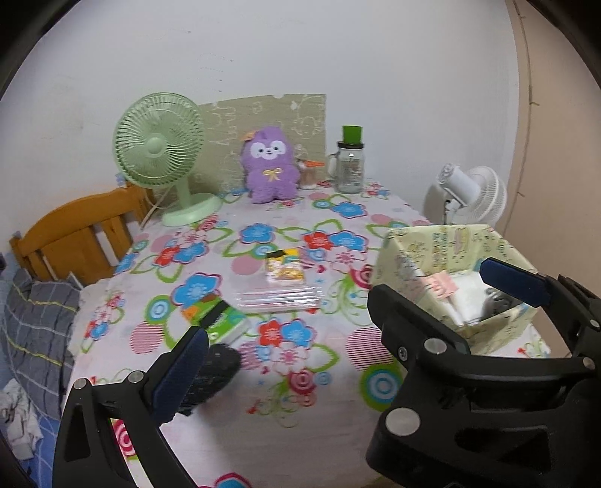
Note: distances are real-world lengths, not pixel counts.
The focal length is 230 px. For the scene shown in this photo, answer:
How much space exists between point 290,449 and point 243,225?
0.423 metres

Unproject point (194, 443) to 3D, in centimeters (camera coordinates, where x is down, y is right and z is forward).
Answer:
(17.4, -10.4, 15.3)

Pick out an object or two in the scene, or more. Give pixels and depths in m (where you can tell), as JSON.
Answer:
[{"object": "wooden chair", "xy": [75, 240]}, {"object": "glass jar", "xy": [351, 165]}, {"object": "flowered tablecloth", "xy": [301, 405], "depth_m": 0.192}, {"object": "green fan", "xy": [162, 150], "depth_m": 0.355}, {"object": "green pack", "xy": [222, 319], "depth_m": 0.252}, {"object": "purple plush", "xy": [269, 165], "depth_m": 0.535}]

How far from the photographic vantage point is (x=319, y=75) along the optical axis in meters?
0.507

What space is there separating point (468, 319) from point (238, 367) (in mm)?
275

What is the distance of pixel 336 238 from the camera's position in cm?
42.4

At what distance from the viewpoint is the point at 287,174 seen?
0.553 metres

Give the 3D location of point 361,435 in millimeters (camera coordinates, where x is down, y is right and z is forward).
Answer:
(159, 54, 163)

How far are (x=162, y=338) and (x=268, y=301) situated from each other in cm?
15.4

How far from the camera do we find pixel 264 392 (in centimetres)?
20.4

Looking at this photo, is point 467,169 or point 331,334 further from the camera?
point 467,169

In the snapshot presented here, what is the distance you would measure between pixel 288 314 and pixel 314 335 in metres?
0.046

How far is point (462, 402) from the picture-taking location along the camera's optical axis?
39 millimetres

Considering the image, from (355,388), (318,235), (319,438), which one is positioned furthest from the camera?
(318,235)

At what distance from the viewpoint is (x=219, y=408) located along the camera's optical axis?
187 millimetres

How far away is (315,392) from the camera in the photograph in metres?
0.203

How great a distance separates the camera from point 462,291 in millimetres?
247

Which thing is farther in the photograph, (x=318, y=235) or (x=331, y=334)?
(x=318, y=235)
